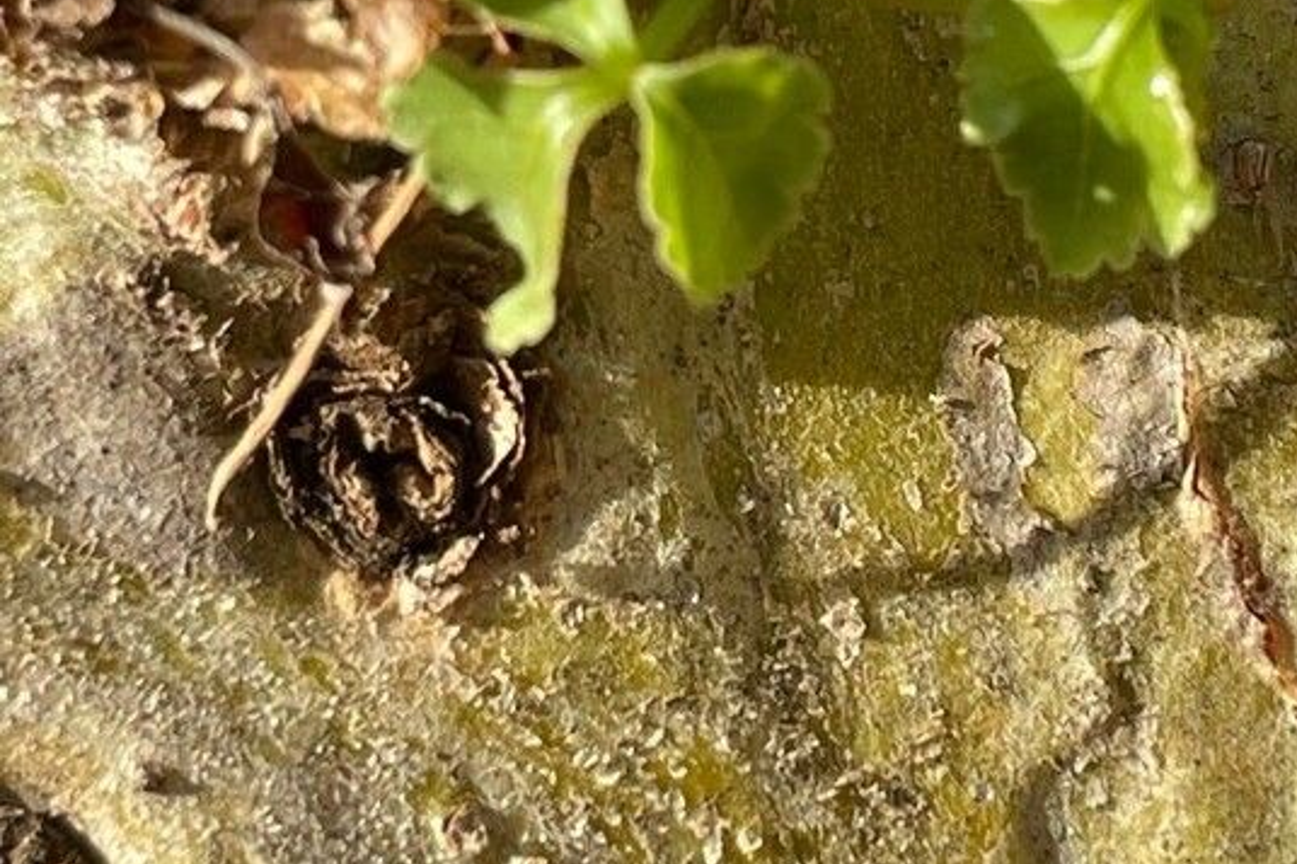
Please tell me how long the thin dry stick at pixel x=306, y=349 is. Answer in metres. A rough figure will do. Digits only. 0.02
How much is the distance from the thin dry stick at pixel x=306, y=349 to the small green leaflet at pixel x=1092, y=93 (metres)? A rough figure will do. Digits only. 0.04
